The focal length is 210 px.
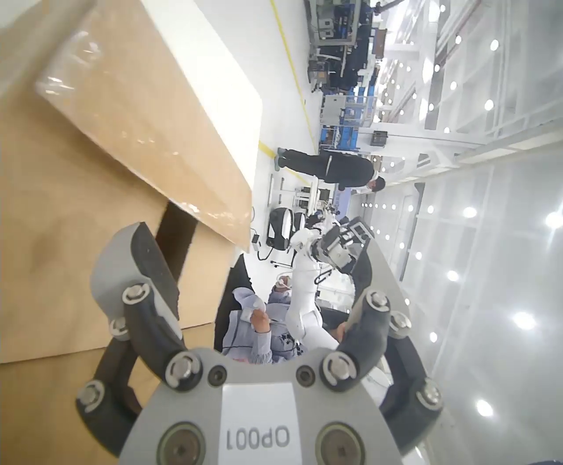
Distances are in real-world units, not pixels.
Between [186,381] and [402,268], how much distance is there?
8.347 m

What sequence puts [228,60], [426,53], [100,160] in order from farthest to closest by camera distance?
[426,53]
[228,60]
[100,160]

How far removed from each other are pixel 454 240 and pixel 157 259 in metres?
7.089

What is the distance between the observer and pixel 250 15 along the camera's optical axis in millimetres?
1773

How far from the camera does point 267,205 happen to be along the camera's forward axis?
3.299 m

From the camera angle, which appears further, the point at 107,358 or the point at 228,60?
the point at 228,60

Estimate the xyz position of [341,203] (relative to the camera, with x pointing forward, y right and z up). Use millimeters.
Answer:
(7613, 2705, 919)

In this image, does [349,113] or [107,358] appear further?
[349,113]

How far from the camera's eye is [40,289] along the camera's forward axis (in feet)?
0.355

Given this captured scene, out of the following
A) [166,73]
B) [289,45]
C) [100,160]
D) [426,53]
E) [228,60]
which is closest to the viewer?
[100,160]

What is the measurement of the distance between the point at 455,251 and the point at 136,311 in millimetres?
7050

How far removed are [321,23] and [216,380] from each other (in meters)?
5.254

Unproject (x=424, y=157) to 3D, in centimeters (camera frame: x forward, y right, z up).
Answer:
(622.2, 480.9, 216.6)

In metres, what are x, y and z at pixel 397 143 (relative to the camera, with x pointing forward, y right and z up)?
(6.307, 3.995, 2.624)

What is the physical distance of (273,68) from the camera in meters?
2.556

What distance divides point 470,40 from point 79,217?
26.945 feet

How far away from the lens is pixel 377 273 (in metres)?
0.094

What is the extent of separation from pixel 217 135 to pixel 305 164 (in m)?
2.955

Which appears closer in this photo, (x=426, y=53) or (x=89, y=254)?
(x=89, y=254)

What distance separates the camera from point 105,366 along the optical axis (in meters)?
0.070

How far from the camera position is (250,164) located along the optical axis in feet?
2.577

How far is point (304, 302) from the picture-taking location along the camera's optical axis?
0.708 meters

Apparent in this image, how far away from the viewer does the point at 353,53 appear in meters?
4.096
